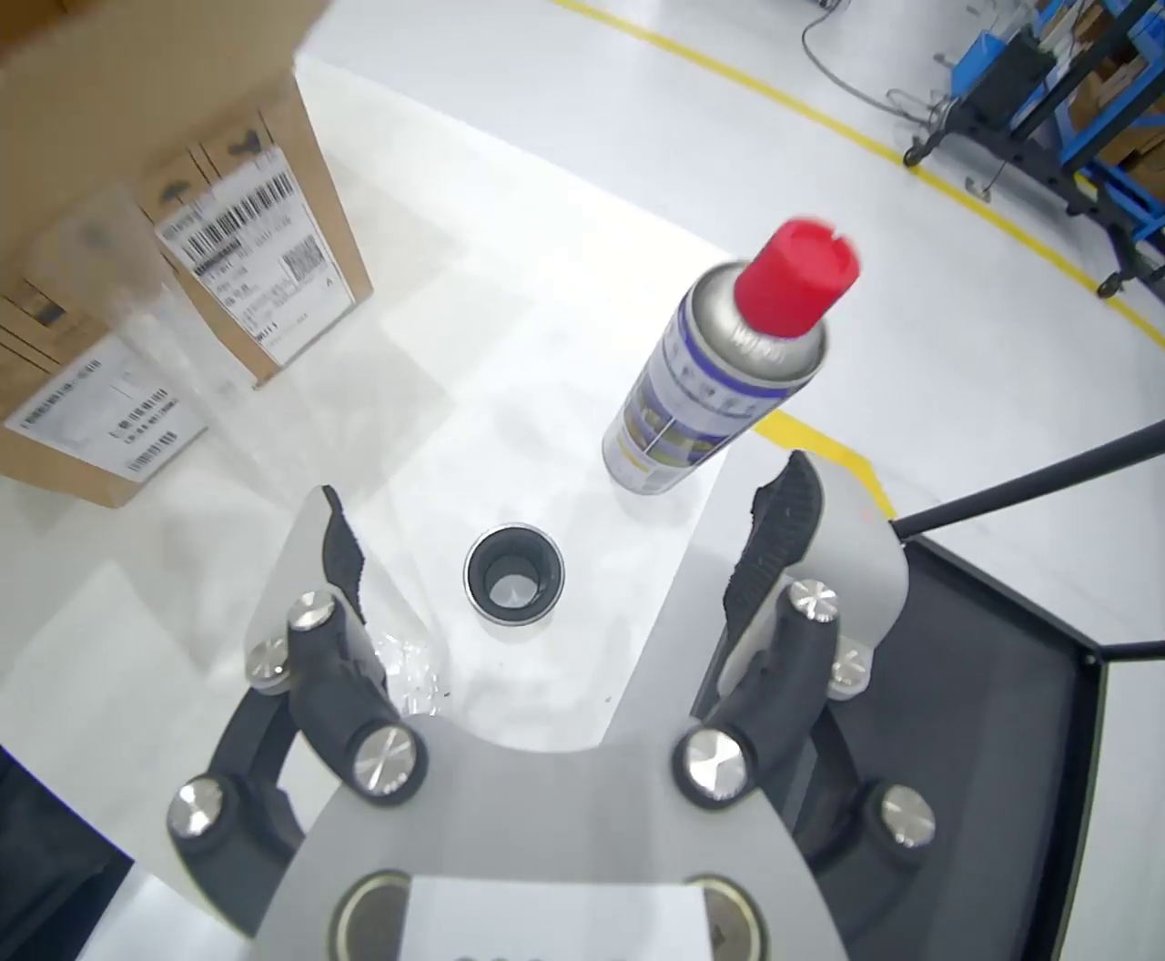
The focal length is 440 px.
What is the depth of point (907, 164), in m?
1.610
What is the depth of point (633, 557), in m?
0.293
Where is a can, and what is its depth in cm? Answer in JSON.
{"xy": [719, 381], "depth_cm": 17.1}
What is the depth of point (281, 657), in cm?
7.8
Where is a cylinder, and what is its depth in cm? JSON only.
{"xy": [512, 573], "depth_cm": 28.4}
